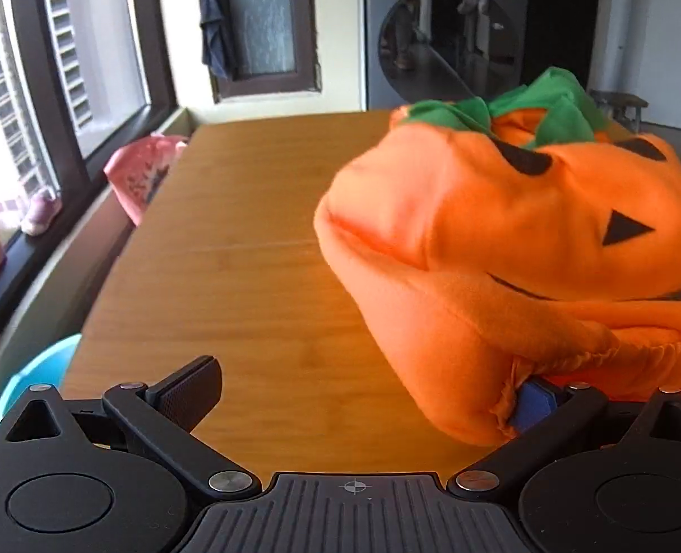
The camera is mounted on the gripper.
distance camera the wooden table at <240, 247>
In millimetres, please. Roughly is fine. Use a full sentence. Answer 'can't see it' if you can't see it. The distance between the lens and the wooden table at <240, 247> is 296 mm.
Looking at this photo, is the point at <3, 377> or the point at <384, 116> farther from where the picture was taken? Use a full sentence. Measured from the camera, the farther of the point at <3, 377> and the point at <384, 116> is the point at <3, 377>.
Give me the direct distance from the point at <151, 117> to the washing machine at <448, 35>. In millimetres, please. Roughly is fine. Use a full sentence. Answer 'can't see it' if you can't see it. As the crow flies, the point at <151, 117> to the washing machine at <448, 35> is 1135 mm.
